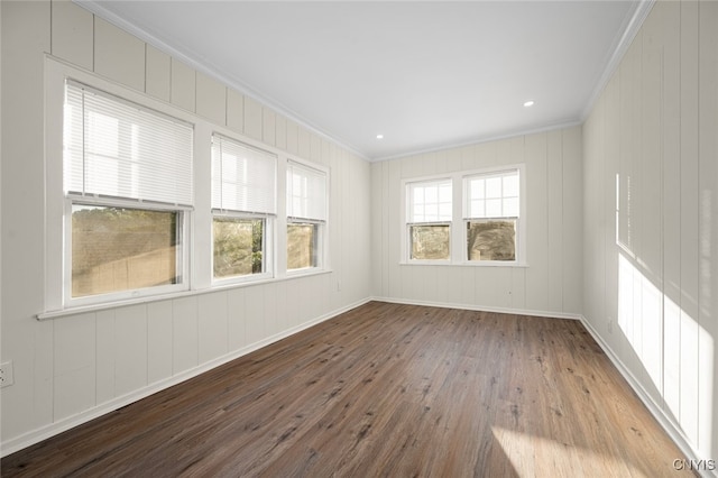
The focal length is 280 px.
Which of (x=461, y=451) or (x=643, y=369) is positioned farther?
(x=643, y=369)

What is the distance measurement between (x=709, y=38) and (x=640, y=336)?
193cm

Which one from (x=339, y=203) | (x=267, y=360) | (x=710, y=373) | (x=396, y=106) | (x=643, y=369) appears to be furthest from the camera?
(x=339, y=203)

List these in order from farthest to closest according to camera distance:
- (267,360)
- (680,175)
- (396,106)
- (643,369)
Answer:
(396,106), (267,360), (643,369), (680,175)

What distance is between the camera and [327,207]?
4398 mm

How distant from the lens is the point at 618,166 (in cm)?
253

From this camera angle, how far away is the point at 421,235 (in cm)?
526

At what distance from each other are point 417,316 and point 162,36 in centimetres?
432

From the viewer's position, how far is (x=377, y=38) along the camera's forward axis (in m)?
2.31

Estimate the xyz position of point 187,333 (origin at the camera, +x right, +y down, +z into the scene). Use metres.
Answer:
(-1.50, 0.83, 2.45)

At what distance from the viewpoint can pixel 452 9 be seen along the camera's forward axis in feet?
6.62

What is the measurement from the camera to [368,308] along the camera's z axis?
195 inches

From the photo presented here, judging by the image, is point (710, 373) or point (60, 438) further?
point (60, 438)

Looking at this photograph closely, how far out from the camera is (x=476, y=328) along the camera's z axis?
12.3 feet

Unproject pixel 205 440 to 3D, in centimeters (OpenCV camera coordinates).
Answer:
(-92, 121, 169)

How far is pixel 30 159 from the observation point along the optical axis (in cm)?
167

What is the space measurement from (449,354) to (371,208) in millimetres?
3350

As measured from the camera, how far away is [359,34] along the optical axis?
226 centimetres

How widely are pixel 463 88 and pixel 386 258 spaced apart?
3218 millimetres

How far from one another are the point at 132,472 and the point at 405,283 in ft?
14.4

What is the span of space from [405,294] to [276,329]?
8.88 ft

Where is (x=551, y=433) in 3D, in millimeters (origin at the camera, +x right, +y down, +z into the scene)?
(1176, 1190, 1711)
